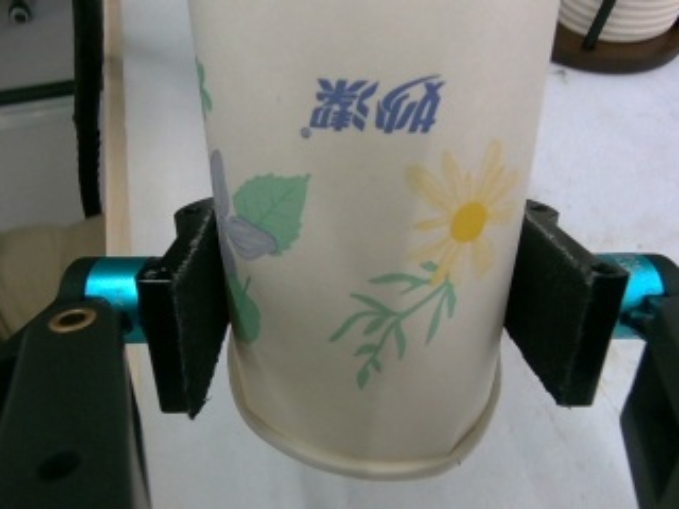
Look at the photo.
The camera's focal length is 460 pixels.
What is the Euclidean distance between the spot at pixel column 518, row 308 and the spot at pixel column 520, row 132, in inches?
~1.5 in

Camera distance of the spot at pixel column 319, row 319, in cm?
That's 7.6 cm.

